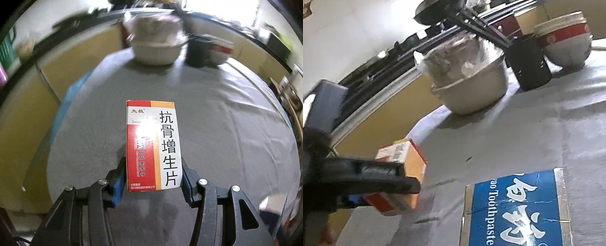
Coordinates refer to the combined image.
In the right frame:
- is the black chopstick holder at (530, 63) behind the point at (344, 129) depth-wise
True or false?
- False.
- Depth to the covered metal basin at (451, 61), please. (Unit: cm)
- Approximately 51.5 centimeters.
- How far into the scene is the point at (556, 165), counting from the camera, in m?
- Approximately 0.276 meters.
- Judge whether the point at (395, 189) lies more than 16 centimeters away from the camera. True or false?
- True.
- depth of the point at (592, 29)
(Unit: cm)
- Approximately 131.5 centimeters.
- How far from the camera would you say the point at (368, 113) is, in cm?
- Approximately 70.3 centimeters.
